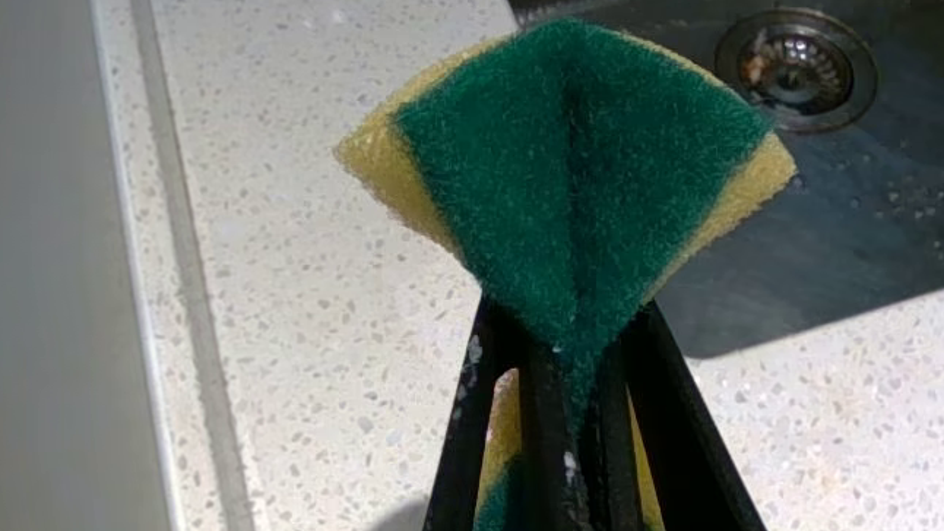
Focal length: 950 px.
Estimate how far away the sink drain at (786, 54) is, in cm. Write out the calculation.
Physical span ~ 11.3 cm
Opposite edges: (744, 20), (860, 114)
Span in the image = sqrt((860 - 744)**2 + (114 - 20)**2) = 149 px
Distance from the camera = focal length * physical span / span in the image = 950 * 11.3 / 149 = 72.0 cm
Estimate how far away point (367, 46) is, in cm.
42.1
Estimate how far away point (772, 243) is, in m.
0.627
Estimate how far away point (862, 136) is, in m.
0.673
